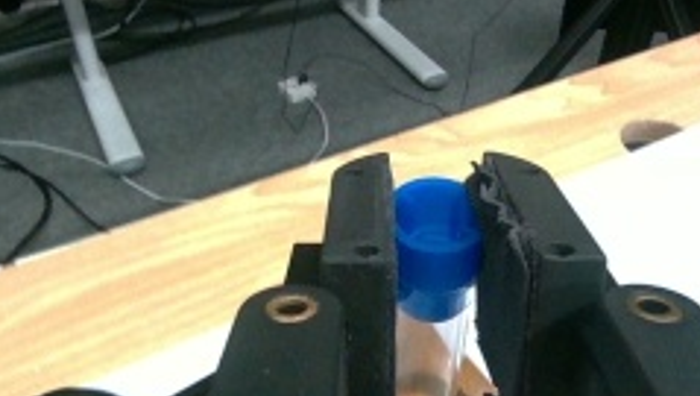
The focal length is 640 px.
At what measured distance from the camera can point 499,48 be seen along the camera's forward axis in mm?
1710

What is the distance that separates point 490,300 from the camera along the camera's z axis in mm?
89

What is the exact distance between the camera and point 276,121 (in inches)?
56.78

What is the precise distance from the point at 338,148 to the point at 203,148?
11.28 inches

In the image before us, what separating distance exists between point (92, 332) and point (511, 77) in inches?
57.29

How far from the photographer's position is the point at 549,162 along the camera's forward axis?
36.3 cm

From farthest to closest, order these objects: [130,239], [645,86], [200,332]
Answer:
1. [645,86]
2. [130,239]
3. [200,332]

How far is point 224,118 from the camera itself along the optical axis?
4.756ft

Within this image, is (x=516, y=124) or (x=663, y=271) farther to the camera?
(x=516, y=124)

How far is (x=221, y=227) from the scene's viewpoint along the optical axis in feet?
1.053

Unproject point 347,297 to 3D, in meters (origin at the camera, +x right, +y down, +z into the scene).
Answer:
(0.000, 0.012, 0.075)

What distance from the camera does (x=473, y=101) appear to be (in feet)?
4.936

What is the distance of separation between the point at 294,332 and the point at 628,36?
1543 millimetres

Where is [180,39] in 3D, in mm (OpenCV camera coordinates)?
(-462, -431, 1744)

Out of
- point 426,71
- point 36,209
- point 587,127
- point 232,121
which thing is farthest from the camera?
point 426,71

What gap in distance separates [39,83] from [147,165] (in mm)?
469

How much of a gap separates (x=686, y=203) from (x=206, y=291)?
235 mm

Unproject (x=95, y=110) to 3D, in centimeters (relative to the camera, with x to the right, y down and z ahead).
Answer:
(-55.6, -19.3, 140.9)

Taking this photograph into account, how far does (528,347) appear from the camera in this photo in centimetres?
7.6

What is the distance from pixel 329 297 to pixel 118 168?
1.307m

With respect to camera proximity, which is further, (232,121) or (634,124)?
(232,121)

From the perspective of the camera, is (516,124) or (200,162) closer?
(516,124)

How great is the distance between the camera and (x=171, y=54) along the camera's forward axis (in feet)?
5.504
